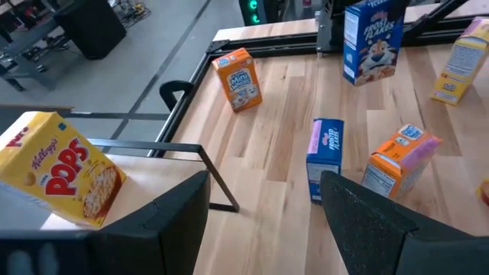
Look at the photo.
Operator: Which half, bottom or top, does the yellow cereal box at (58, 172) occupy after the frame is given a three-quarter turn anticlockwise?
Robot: Top.
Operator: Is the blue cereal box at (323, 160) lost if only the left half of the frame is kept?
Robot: Yes.
